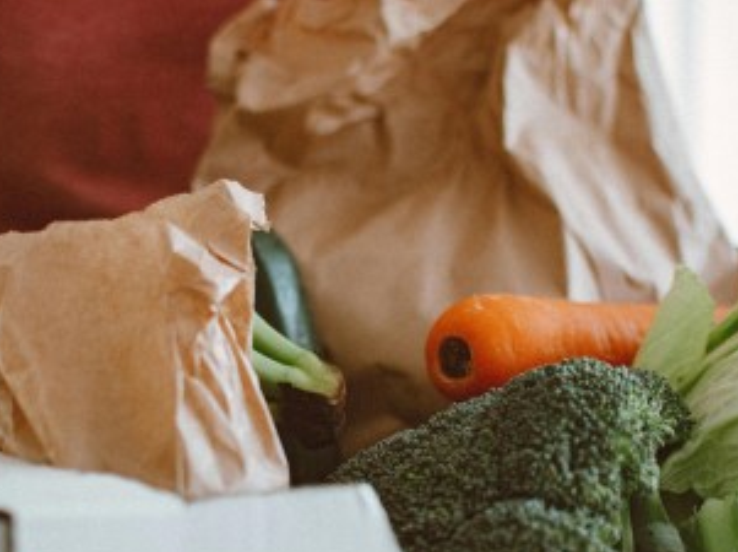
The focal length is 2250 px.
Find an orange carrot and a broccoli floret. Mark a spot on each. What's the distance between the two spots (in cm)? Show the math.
Orange carrot: at (525, 337), depth ≈ 102.7 cm
Broccoli floret: at (543, 464), depth ≈ 75.5 cm
Difference across the image ≈ 5.1 cm
Depth difference = 102.7 - 75.5 = 27.2 cm
Distance = sqrt(difference across the image^2 + depth difference^2) = sqrt(5.1^2 + 27.2^2) = 27.7 cm
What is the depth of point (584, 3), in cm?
117.5
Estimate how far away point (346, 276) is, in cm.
112.1
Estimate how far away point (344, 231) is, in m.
1.157
